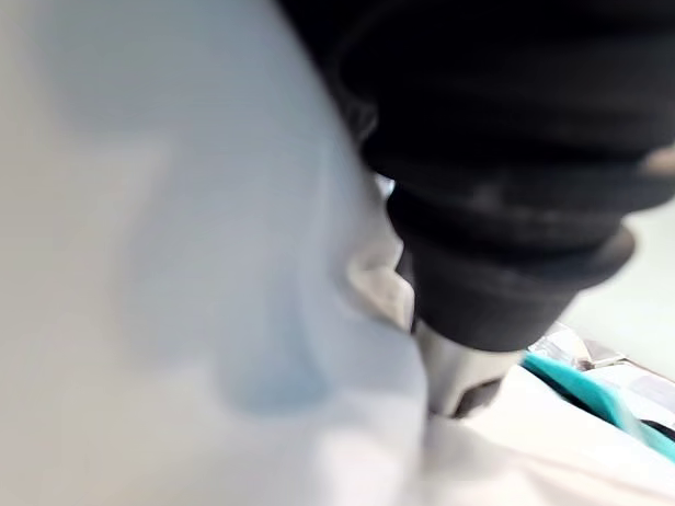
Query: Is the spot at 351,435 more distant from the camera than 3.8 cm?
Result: Yes.
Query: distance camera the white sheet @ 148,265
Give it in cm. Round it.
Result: Estimated at 5 cm.
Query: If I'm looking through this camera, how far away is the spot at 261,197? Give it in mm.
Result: Roughly 57 mm from the viewpoint.
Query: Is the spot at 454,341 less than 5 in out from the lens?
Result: Yes.
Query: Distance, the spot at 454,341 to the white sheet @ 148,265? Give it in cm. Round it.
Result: About 6 cm apart.
